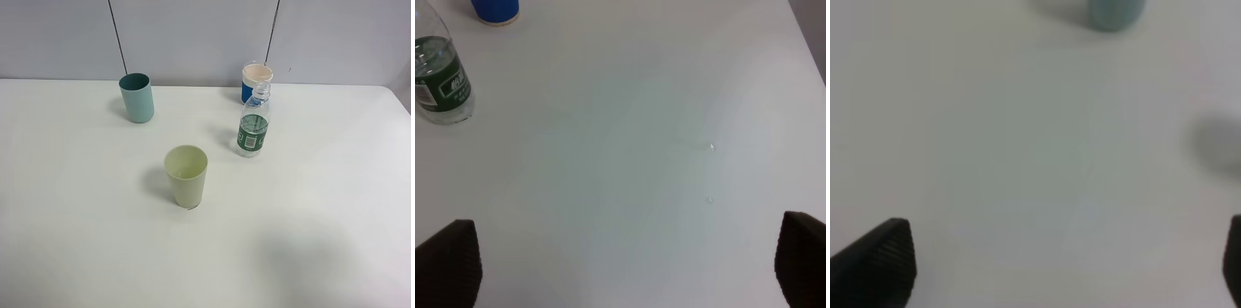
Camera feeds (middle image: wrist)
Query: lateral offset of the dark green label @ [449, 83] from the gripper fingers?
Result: Maybe 174mm left.
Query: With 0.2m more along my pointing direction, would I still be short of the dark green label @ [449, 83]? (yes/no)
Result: yes
